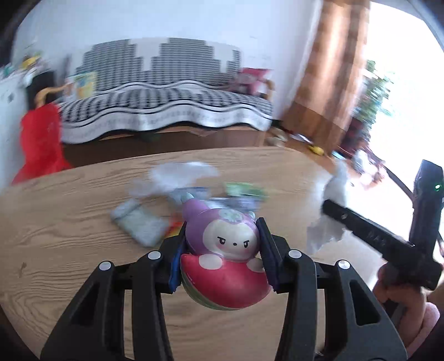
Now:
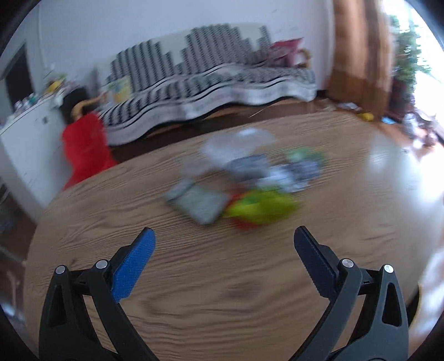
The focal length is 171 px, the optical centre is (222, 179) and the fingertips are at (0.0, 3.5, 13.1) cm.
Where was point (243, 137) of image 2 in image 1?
[190, 167]
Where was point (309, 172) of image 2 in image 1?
[246, 208]
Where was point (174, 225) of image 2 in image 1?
[118, 243]
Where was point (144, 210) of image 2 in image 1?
[92, 223]
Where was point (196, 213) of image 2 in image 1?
[138, 235]
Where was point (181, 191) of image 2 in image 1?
[126, 211]
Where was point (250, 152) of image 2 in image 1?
[195, 183]
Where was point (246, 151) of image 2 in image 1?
[191, 180]
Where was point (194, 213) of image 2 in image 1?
[136, 234]
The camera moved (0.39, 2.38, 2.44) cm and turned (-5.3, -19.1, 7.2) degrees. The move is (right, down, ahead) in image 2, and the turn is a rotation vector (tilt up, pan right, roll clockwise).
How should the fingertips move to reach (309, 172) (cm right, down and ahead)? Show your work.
In image 1: (246, 208)
Lens distortion: small
With the camera's turn undone = (246, 208) rotated by (5.3, 19.1, -7.2) degrees = (312, 187)
Shift in y = 187 - 172 = 15 px
Pixels from centre = 187 - 179 = 8 px
Depth = (focal length * move down - pixels from centre * move ahead) / shift = (171 * 2.38 - 8 * 2.44) / 15 = (406.98 - 19.52) / 15 = 387.46 / 15 = 25.8 cm
Right of the camera ~ 14.4 cm
Down from the camera ~ -1.2 cm
Offset = (right, down, depth) - fingertips = (14.4, -1.2, 25.8) - (0.0, 3.5, 13.1) = (14.4, -4.7, 12.7) cm
If I closed now, would that point be between the fingertips? no
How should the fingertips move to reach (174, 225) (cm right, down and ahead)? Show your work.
In image 1: (118, 243)
Lens distortion: too large to triangulate
Depth ~ 25.3 cm
Right of the camera ~ -7.5 cm
Down from the camera ~ 7.0 cm
Offset = (right, down, depth) - fingertips = (-7.5, 7.0, 25.3) - (0.0, 3.5, 13.1) = (-7.5, 3.5, 12.2) cm
If I closed now, would that point be between the fingertips? no
